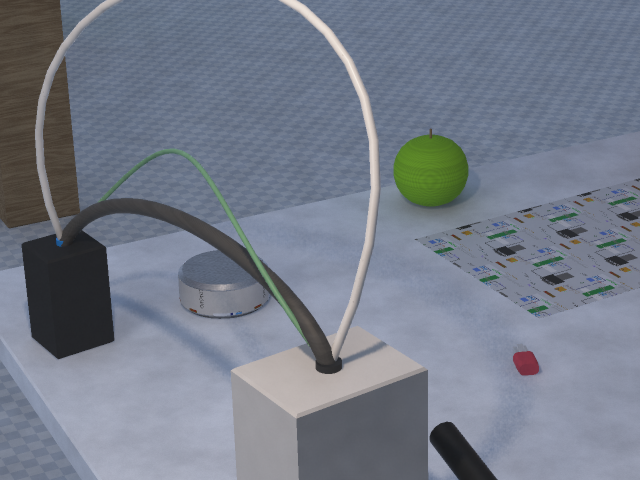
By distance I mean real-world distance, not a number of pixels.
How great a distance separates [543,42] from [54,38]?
1.542 metres

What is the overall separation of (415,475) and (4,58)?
217.4cm

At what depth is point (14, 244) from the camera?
3.236 metres

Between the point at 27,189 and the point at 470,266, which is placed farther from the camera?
the point at 27,189

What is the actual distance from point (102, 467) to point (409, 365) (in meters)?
0.308

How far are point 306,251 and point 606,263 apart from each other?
29.6cm

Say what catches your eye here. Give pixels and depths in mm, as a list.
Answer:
- can (219,287): 1531 mm

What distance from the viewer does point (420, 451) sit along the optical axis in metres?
1.158

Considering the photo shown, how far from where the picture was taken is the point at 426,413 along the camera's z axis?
1.149 m

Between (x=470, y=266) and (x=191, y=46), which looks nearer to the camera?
(x=470, y=266)

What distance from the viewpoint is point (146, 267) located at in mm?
1653

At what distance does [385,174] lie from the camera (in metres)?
3.507

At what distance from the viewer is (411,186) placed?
1.738m

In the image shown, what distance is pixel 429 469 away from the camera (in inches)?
51.21

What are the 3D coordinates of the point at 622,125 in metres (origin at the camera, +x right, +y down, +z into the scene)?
(0.674, -0.255, 3.731)

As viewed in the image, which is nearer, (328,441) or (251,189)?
(328,441)

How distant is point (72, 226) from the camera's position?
57.42 inches

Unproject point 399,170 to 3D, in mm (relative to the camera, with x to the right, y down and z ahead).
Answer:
(83, -73, 1746)
